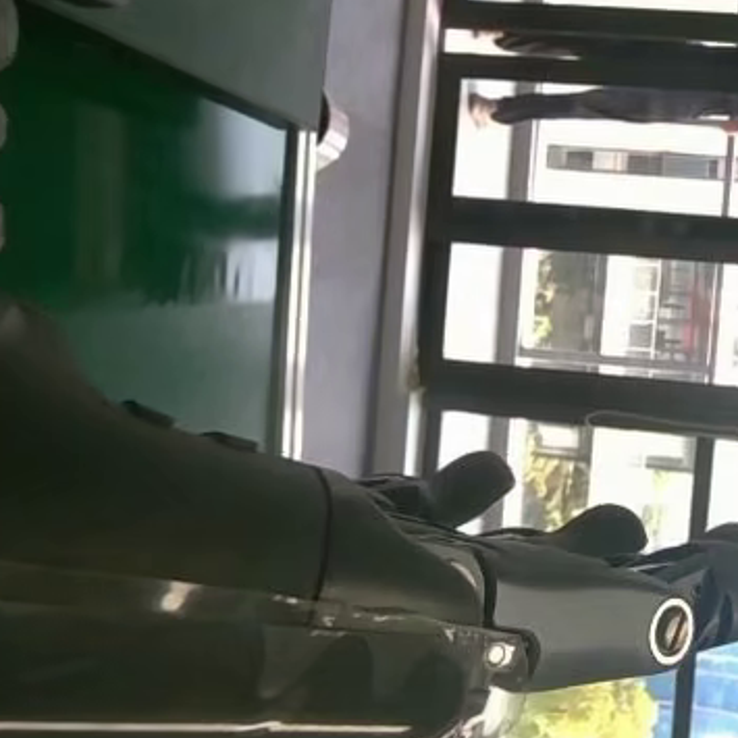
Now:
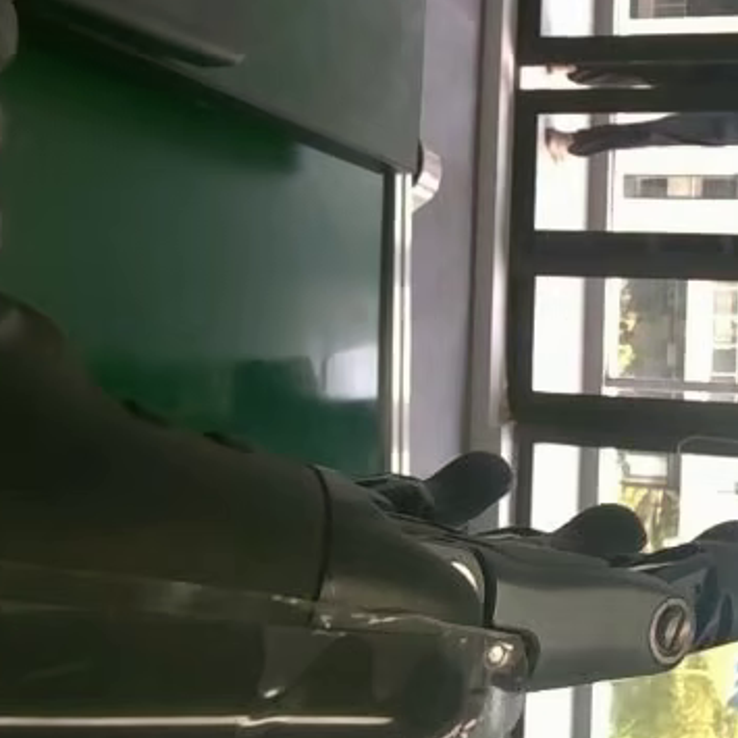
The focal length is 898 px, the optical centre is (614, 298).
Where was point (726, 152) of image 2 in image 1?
[651, 129]
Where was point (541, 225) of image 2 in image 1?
[460, 191]
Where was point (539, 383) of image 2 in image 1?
[451, 351]
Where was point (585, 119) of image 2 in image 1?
[510, 87]
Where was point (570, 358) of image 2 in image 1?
[484, 327]
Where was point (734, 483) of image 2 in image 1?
[645, 457]
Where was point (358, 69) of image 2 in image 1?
[259, 21]
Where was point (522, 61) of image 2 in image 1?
[448, 23]
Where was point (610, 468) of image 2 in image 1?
[520, 439]
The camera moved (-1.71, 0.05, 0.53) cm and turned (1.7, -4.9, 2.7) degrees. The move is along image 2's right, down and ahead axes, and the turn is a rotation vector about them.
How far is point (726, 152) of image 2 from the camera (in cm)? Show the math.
In image 1: (651, 129)
Lens distortion: small
Corrected for the turn = (651, 129) rotated by (-1.7, 4.9, -2.7) degrees = (721, 152)
Disparity in x = 721 - 726 = -5 px, too small to triangulate
Depth by eye: about 291.8 cm
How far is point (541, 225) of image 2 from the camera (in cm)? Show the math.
In image 1: (460, 191)
Lens distortion: small
Corrected for the turn = (460, 191) rotated by (-1.7, 4.9, -2.7) degrees = (534, 224)
Disparity in x = 534 - 541 = -7 px, too small to triangulate
Depth by eye: about 294.2 cm
